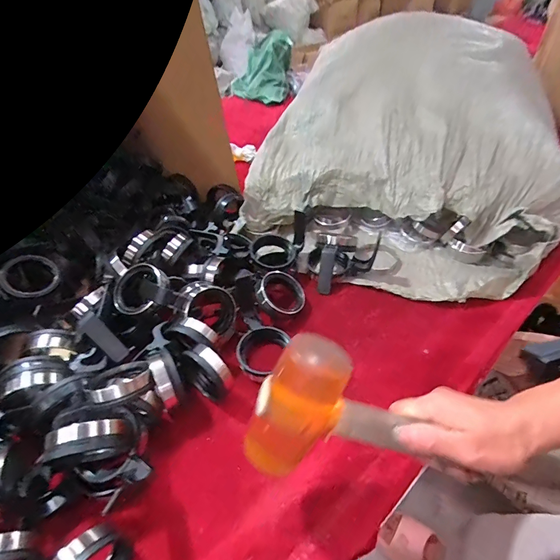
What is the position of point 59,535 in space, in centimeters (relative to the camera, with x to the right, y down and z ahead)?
(-20.4, 23.6, 31.9)

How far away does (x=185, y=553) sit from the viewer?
1.014 ft

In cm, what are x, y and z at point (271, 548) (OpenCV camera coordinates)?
(-0.8, 24.4, 31.2)

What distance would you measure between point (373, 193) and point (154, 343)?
0.471 meters

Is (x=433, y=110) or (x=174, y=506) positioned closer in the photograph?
(x=174, y=506)

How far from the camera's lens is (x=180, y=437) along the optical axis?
369 mm

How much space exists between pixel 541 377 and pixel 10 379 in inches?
20.78

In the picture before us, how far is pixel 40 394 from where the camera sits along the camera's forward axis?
1.221 ft

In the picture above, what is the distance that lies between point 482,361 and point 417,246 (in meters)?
0.251

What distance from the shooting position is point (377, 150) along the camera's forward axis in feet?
2.360

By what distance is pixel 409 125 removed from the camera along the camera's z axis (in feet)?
2.411

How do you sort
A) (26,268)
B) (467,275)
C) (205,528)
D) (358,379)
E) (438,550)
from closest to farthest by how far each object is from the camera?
(205,528) < (358,379) < (26,268) < (467,275) < (438,550)

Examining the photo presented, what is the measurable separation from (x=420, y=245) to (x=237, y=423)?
434 millimetres

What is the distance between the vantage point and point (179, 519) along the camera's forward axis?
1.075 feet

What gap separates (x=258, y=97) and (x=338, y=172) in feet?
3.125

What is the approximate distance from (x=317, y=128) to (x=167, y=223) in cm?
46.3

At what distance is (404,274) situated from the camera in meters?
0.561

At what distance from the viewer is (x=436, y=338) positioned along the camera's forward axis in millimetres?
459

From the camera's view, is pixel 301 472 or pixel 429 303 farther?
pixel 429 303

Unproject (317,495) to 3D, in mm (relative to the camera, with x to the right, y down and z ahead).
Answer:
(37, 214, 342)

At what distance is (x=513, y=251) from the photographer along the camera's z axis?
1.817 ft

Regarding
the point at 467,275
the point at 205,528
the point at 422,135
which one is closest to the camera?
the point at 205,528

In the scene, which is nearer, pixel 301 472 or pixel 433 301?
pixel 301 472
